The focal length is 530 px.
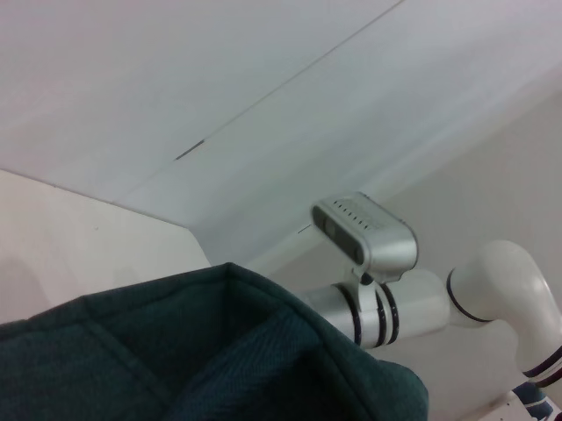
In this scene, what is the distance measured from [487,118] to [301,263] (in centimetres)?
62.5

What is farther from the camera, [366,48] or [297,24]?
[366,48]

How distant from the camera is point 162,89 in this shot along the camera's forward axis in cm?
52.1

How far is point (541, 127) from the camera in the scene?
1.434m

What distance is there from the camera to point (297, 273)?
1545 mm

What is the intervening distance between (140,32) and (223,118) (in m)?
0.204

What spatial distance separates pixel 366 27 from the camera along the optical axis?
60.9 centimetres

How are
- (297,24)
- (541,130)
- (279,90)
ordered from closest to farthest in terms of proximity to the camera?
(297,24) → (279,90) → (541,130)

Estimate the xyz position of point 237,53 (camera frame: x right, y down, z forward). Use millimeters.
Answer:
(-37, -158, 529)

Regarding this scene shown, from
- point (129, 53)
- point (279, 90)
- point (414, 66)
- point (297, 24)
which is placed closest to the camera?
point (129, 53)

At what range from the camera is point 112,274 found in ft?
1.943

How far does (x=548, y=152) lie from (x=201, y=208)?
1031 millimetres

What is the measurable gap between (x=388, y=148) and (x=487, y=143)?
1.700 feet

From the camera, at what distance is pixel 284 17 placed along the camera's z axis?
1.691ft

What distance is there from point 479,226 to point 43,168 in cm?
122.3

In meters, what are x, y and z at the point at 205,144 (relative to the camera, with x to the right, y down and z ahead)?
(-0.087, -0.086, 0.668)

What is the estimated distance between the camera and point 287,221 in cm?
118.0

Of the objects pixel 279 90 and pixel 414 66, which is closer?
pixel 279 90

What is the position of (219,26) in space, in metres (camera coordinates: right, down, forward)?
(-0.050, -0.166, 0.479)

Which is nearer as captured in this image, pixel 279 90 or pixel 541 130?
pixel 279 90

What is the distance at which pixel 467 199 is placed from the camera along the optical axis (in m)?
1.471

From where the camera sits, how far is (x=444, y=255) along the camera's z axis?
148.9 centimetres

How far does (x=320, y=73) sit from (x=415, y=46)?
0.161 metres
